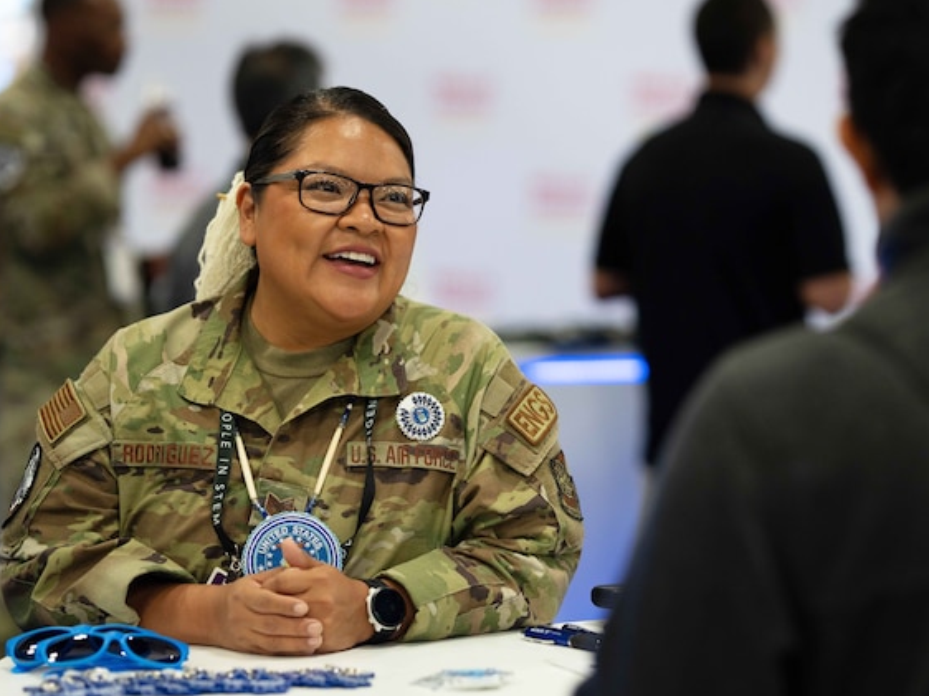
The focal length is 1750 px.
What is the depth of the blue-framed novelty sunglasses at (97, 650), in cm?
201.6
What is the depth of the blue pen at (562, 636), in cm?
224.6
